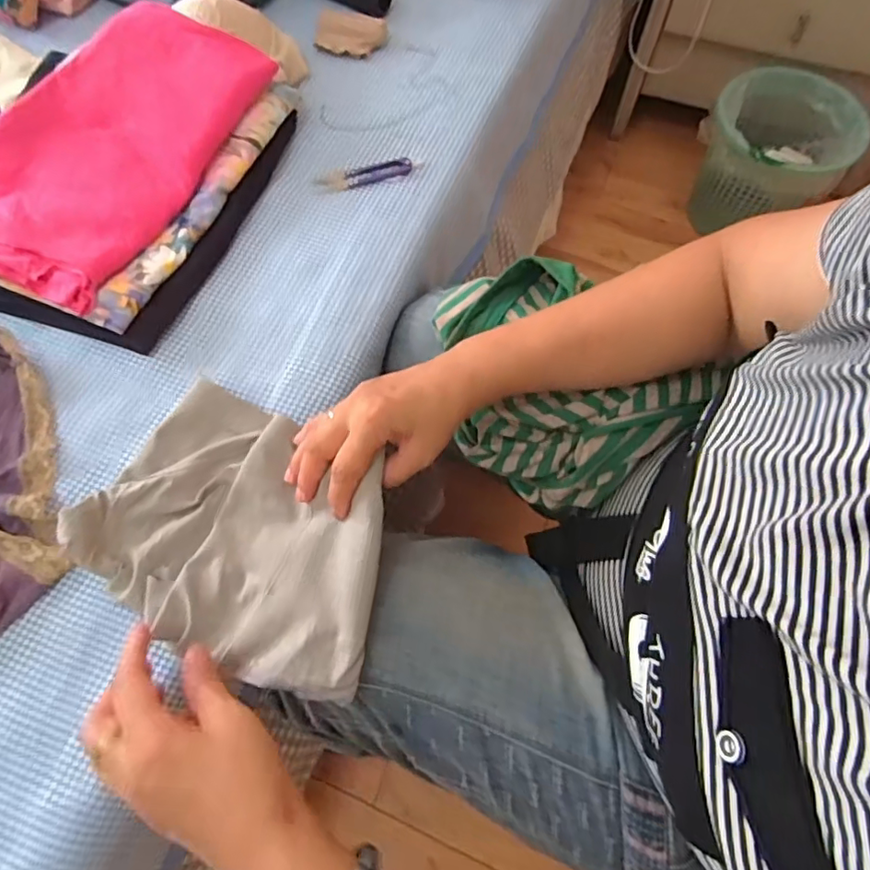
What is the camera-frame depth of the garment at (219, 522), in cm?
41.0
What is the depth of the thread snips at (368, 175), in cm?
58.9
